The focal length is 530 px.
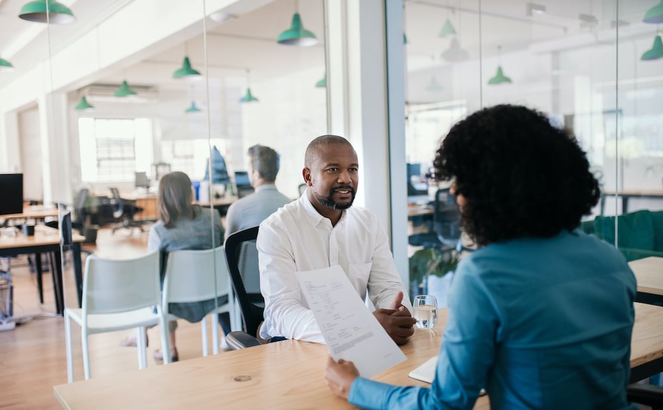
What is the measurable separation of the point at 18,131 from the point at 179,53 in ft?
3.25

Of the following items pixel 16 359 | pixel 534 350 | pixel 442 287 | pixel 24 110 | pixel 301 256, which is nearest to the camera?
pixel 534 350

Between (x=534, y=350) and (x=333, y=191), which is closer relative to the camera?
(x=534, y=350)

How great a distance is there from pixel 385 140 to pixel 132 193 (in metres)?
1.56

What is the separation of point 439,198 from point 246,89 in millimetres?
2181

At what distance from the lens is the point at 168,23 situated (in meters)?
3.19

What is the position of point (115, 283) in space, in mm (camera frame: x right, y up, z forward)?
(-1229, -448, 3031)

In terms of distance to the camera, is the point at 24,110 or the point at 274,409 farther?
the point at 24,110

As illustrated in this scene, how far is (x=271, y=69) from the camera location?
3500mm

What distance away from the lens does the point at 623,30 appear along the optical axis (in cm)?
280

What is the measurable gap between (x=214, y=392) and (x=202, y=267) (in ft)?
7.03

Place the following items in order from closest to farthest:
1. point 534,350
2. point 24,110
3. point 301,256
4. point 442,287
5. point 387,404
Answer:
1. point 534,350
2. point 387,404
3. point 301,256
4. point 24,110
5. point 442,287

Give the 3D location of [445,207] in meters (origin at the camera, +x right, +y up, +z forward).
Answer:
(1.02, -0.02, 4.81)

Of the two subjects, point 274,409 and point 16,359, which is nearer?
point 274,409

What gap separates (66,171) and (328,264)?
1.80 meters

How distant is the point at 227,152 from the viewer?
10.8ft

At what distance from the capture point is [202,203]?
3293 mm

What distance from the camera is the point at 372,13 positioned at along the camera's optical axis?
321cm

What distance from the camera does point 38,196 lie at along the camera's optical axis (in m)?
2.96

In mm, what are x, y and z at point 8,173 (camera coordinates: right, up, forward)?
(-1725, 166, 2850)

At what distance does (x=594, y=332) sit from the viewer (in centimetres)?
94

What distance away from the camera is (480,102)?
431 cm

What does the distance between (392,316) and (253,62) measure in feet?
7.71
